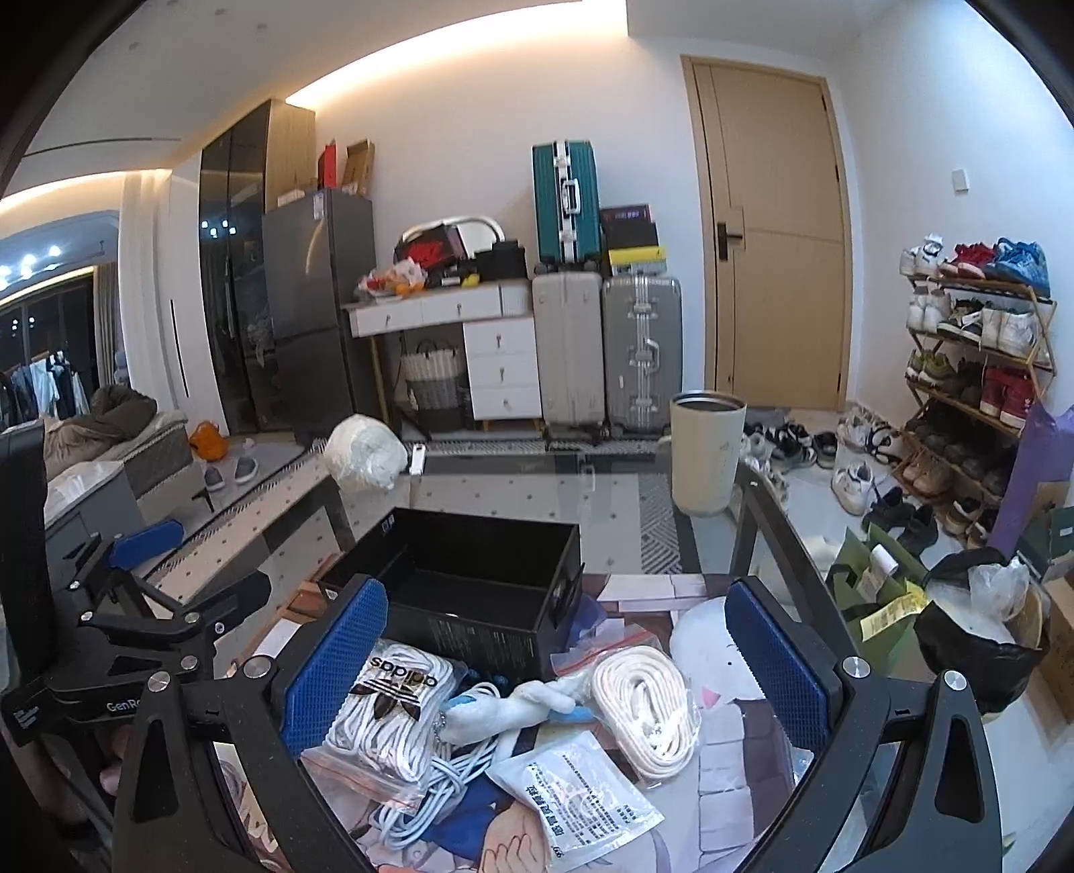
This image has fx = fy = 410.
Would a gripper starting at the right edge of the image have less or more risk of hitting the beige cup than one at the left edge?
more
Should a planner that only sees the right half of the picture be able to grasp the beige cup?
yes
